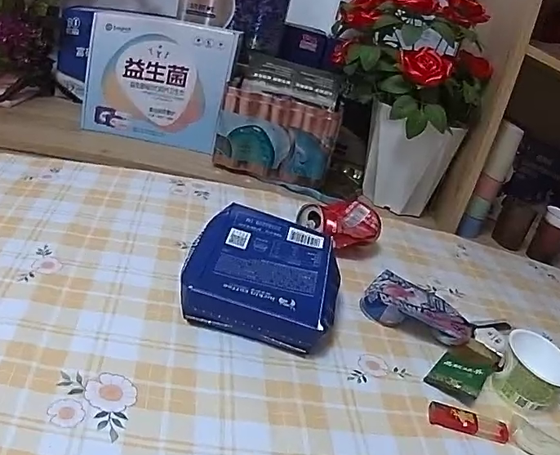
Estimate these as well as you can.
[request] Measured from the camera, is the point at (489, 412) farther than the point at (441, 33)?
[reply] No
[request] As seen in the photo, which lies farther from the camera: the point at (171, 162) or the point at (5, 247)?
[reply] The point at (171, 162)
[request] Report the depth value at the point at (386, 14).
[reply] Approx. 0.756 metres
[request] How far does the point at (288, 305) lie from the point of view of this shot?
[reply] Approx. 0.432 metres
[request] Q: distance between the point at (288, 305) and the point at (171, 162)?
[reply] Approx. 0.513 metres
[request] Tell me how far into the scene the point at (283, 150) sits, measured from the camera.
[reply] Approx. 0.851 metres
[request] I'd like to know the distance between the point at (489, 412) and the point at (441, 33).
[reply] Approx. 0.557 metres
